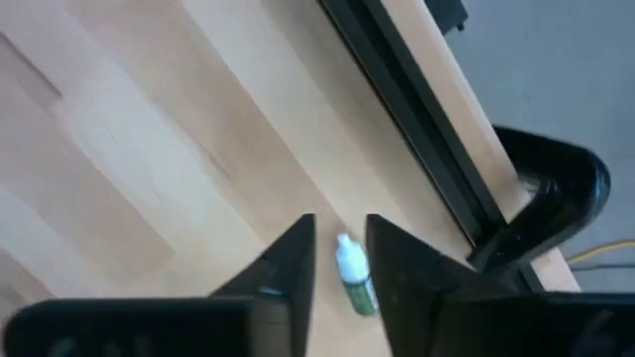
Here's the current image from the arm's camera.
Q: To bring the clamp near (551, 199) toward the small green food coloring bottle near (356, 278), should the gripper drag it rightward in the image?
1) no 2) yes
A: 1
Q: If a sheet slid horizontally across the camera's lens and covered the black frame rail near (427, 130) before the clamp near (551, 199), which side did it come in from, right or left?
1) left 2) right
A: 1
